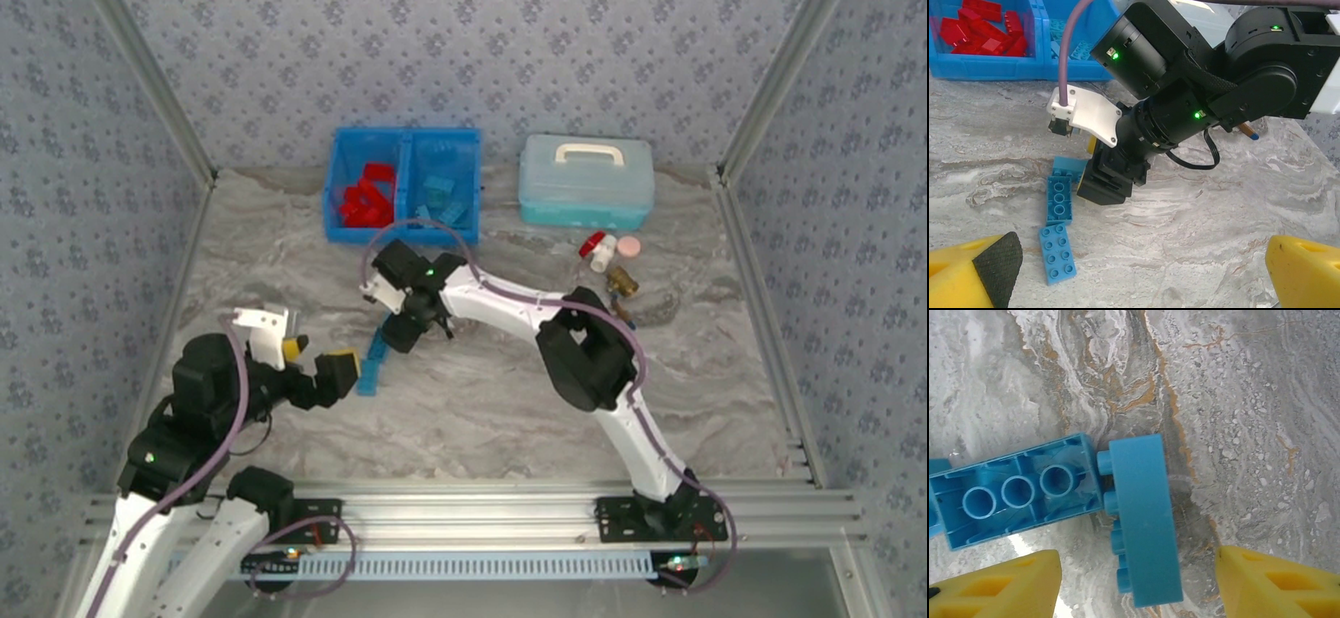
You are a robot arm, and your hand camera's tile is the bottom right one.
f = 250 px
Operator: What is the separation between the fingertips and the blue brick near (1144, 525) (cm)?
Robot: 1.3 cm
